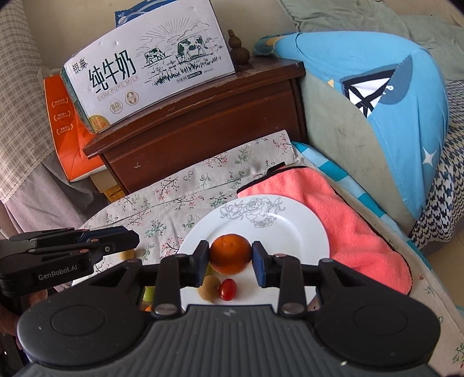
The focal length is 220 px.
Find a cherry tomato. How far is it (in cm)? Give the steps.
Position in the image: (228, 289)
Edges: (219, 289), (237, 289)
Size in the image = 237 − 219 = 18 px
True size ≈ 2.0 cm
Depth = focal length × true size ÷ size in the image = 220 × 2.0 ÷ 18 = 24.4 cm
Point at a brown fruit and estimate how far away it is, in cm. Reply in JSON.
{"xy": [209, 288], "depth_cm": 22.7}
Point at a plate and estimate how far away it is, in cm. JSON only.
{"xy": [290, 232], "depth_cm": 26.8}
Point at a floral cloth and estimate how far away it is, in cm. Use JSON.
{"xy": [174, 188], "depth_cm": 43.0}
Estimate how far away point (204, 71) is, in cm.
39.1
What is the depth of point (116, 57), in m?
0.334
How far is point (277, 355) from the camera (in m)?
0.039
